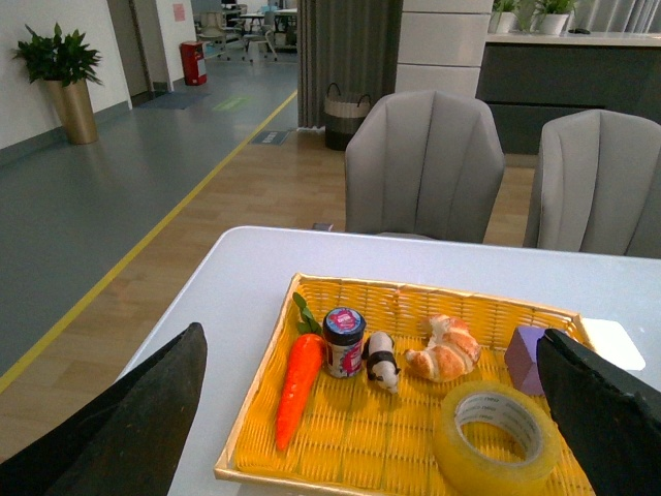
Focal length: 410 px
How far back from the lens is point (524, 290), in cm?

~68 cm.

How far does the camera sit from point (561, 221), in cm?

~103 cm.

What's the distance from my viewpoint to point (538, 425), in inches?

~16 in.

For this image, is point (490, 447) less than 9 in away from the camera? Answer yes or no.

No.

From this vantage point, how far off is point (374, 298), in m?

~0.57 m.

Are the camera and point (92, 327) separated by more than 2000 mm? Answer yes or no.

No.

